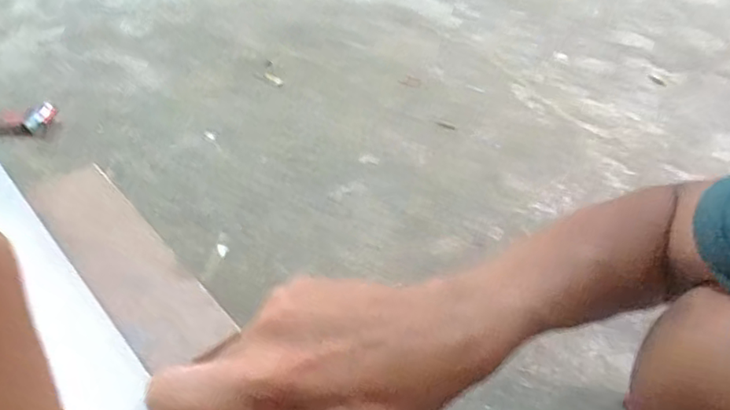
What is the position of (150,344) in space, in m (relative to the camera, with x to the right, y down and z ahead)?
(-0.185, 0.121, 0.508)

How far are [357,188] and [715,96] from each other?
827mm

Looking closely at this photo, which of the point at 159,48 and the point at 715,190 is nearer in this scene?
the point at 715,190

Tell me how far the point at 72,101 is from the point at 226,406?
115.0 cm

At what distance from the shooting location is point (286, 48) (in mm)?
1391

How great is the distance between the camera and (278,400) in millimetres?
219

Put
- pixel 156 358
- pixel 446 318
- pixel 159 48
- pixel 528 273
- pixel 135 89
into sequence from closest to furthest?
pixel 446 318 < pixel 528 273 < pixel 156 358 < pixel 135 89 < pixel 159 48

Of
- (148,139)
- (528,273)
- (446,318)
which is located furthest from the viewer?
(148,139)

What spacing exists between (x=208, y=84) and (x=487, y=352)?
1.07m

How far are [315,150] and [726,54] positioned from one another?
99.6 cm

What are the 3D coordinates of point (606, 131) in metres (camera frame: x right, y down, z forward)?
(0.471, -0.143, 1.143)

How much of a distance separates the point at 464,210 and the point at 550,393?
339 millimetres

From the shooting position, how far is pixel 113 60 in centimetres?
131.5

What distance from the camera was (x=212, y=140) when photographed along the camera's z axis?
1.07m

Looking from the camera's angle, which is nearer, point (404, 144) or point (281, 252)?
point (281, 252)

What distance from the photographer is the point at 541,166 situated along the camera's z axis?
1.05 meters

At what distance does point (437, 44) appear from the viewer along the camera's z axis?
1.38m

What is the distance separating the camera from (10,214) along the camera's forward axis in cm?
62.5

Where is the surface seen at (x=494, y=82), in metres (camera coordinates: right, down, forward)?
(0.286, -0.272, 1.297)

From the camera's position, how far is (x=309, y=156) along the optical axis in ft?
3.46

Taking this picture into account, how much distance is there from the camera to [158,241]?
1.965ft

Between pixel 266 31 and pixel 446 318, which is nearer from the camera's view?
pixel 446 318

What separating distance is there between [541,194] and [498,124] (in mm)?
217
